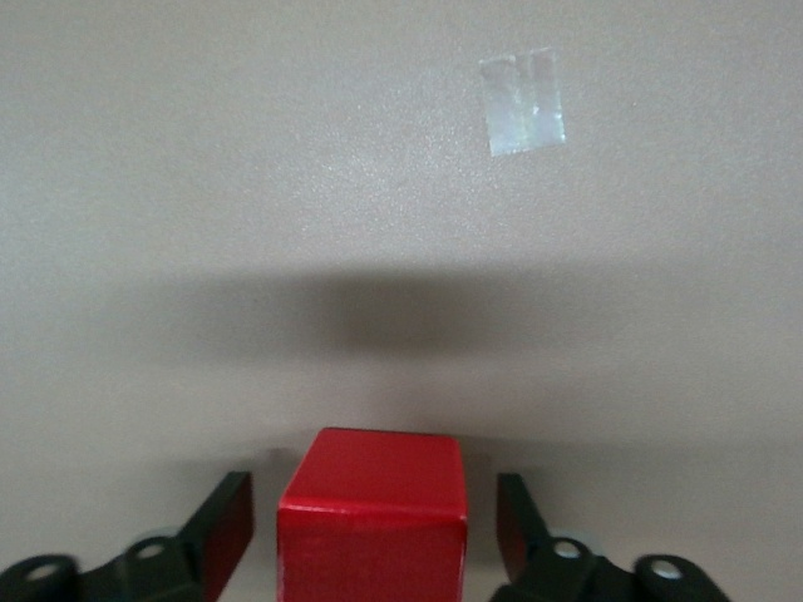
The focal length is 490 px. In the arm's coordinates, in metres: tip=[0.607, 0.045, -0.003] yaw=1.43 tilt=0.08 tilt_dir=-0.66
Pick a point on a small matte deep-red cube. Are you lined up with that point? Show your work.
Small matte deep-red cube: at (373, 513)
Where the gripper would land: (374, 490)
Gap right in the picture ≈ 0.005 m
Gap up in the picture ≈ 0.018 m, ignoring height (the point only appears below the landing spot because of the viewpoint)
Picture right, in the arm's axes = (cos(yaw), sin(yaw)) = (cos(1.43), sin(1.43)) = (0.140, 0.990)
Picture up, in the arm's axes = (-sin(yaw), cos(yaw)) = (-0.990, 0.140)
Move = gap right * picture right + gap up * picture up = 0.005 * (0.140, 0.990) + 0.018 * (-0.990, 0.140) = (-0.017, 0.007) m
New position = tip + move = (0.607, 0.045) + (-0.017, 0.007) = (0.590, 0.052) m
Distance to move = sqrt((-0.017)^2 + 0.007^2) = 0.018 m
Lined up (within 0.02 m)? 0.018 < 0.02, so yes
